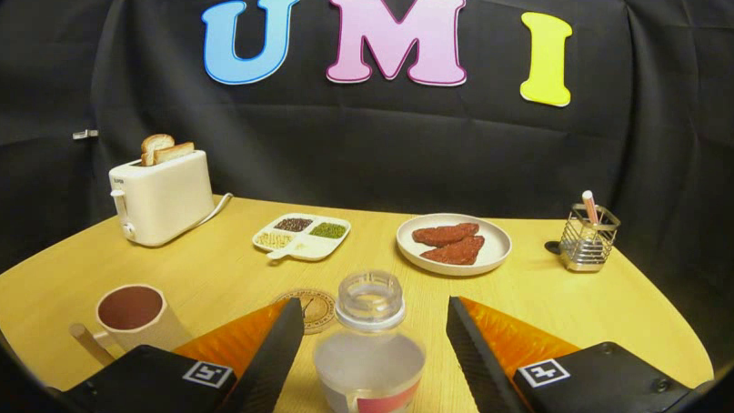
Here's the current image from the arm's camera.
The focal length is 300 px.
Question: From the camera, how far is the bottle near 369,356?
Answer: It's roughly 128 millimeters from the lens.

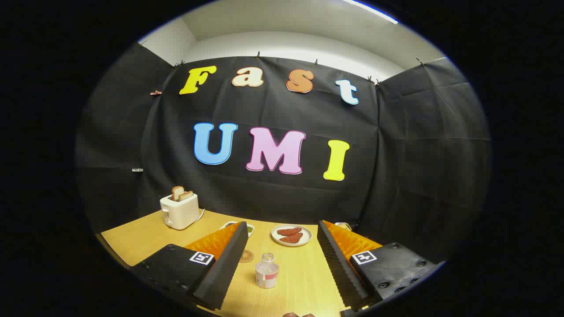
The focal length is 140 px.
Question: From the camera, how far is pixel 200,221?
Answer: It's roughly 626 millimeters from the lens.

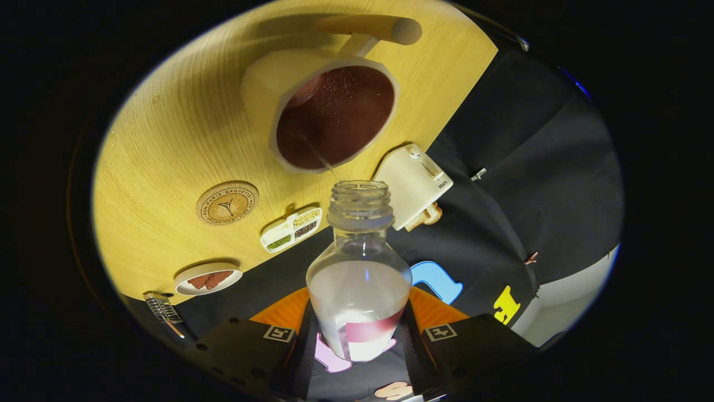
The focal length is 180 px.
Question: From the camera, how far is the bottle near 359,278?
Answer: It's roughly 85 millimeters from the lens.

